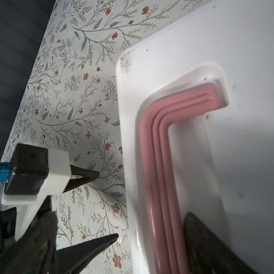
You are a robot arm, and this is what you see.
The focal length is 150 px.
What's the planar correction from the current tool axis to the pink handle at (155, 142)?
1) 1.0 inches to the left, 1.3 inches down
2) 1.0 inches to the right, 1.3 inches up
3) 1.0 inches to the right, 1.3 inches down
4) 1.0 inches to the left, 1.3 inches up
2)
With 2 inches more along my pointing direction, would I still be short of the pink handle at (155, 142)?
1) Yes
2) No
2)
